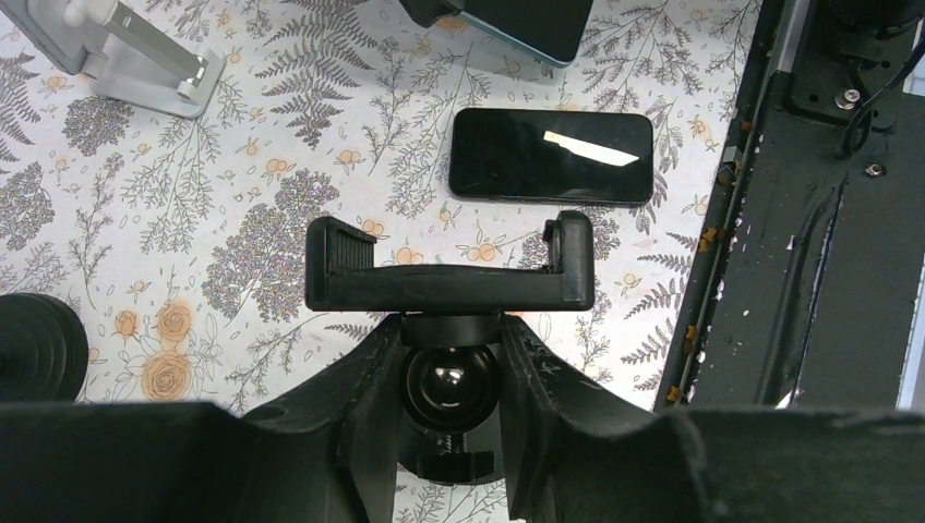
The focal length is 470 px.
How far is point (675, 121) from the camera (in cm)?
34.9
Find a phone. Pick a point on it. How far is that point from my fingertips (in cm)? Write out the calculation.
Where the fingertips would meet: pixel (457, 325), depth ~ 14.9 cm
Phone: pixel (560, 157), depth ~ 34.3 cm
Ahead = object depth - fingertip depth = 34.3 - 14.9 = 19.4 cm
Right of the fingertips ~ 7.2 cm
Down from the fingertips ~ -9.9 cm
Distance = sqrt(ahead**2 + right**2 + down**2) = sqrt(19.4**2 + 7.2**2 + (-9.9)**2) = 22.9 cm
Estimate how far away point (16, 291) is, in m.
0.370
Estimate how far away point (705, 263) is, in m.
0.330
